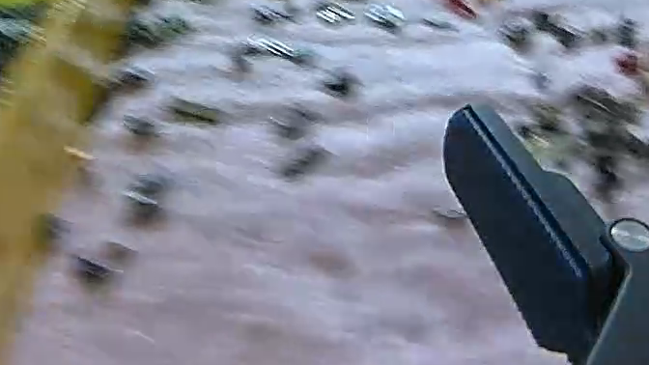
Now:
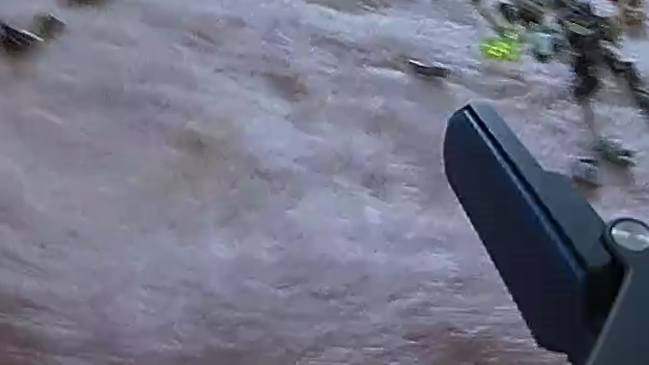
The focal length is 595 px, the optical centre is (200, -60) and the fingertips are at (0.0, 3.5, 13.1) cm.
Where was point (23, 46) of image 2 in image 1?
[101, 276]
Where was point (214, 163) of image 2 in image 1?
[277, 347]
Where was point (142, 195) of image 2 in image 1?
out of view
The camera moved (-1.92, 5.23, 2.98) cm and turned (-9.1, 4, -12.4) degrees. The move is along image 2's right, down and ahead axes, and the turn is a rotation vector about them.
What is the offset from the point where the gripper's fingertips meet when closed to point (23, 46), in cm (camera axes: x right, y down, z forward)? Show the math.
Match in image 1: (101, 276)
Lens distortion: too large to triangulate
Depth by eye ≈ 19.8 cm
Right of the camera ≈ -6.2 cm
Down from the camera ≈ 3.7 cm
Offset = (right, down, depth) - fingertips = (-6.2, 3.7, 19.8) - (0.0, 3.5, 13.1) = (-6.2, 0.2, 6.7) cm
Between the fingers? no
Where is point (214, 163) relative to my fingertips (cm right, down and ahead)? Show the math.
Match in image 1: (277, 347)
Lens distortion: too large to triangulate
Depth by eye ≈ 17.2 cm
Right of the camera ≈ 0.4 cm
Down from the camera ≈ 6.8 cm
Offset = (right, down, depth) - fingertips = (0.4, 6.8, 17.2) - (0.0, 3.5, 13.1) = (0.4, 3.3, 4.1) cm
Between the fingers? no
